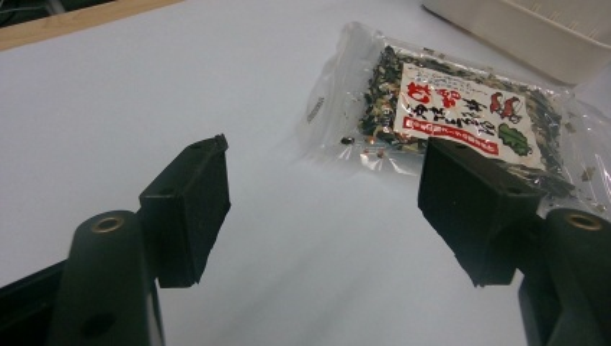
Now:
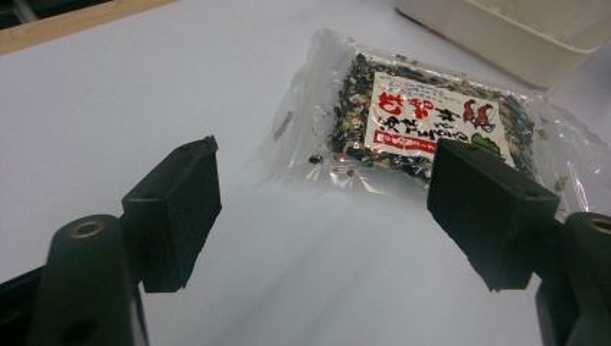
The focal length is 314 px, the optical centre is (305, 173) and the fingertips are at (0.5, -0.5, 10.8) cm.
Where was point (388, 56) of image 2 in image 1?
[416, 49]
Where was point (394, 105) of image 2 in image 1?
[422, 95]
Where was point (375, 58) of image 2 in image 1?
[403, 50]
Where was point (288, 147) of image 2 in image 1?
[320, 129]
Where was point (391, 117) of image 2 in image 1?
[419, 105]
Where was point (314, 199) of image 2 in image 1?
[345, 179]
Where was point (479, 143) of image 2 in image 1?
[506, 133]
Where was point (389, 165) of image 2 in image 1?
[418, 148]
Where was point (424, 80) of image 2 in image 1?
[451, 72]
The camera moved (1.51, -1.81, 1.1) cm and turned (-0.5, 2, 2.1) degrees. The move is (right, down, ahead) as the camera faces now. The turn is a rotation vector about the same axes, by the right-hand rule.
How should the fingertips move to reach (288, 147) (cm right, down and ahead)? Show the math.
In image 1: (320, 129)
Lens distortion: small
With the camera's turn undone = (320, 129) rotated by (0.5, -2, -2.1) degrees = (307, 126)
Disparity in y = 126 - 147 = -21 px
Pixels from centre = 126 - 173 = -47 px
Depth = (focal length · move down - pixels from centre · move ahead) / disparity = (314 · (-1.81) - (-47) · 1.1) / (-21) = (-568.34 - (-51.7)) / (-21) = -516.64 / (-21) = 24.6 cm
Right of the camera = (x - centre x) · depth / focal length = (288 - 305) · 24.6 / 314 = -1.3 cm
Down from the camera = (y - centre y) · depth / focal length = (147 - 173) · 24.6 / 314 = -2.0 cm
From the fingertips = (right, down, depth) - fingertips = (-1.3, -2.0, 24.6) - (0.5, -0.5, 10.8) = (-1.8, -1.5, 13.8) cm
Would closing now pinch that exact spot? no
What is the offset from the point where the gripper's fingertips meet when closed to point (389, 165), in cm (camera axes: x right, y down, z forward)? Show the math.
In image 1: (418, 148)
Lens distortion: small
With the camera's turn undone = (418, 148) rotated by (0.5, -2, -2.1) degrees = (405, 142)
Disparity in y = 142 - 165 = -23 px
Pixels from centre = 142 - 173 = -31 px
Depth = (focal length · move down - pixels from centre · move ahead) / disparity = (314 · (-1.81) - (-31) · 1.1) / (-23) = (-568.34 - (-34.1)) / (-23) = -534.24 / (-23) = 23.2 cm
Right of the camera = (x - centre x) · depth / focal length = (389 - 305) · 23.2 / 314 = 6.2 cm
Down from the camera = (y - centre y) · depth / focal length = (165 - 173) · 23.2 / 314 = -0.6 cm
From the fingertips = (right, down, depth) - fingertips = (6.2, -0.6, 23.2) - (0.5, -0.5, 10.8) = (5.7, -0.1, 12.4) cm
Would closing now pinch that exact spot? no
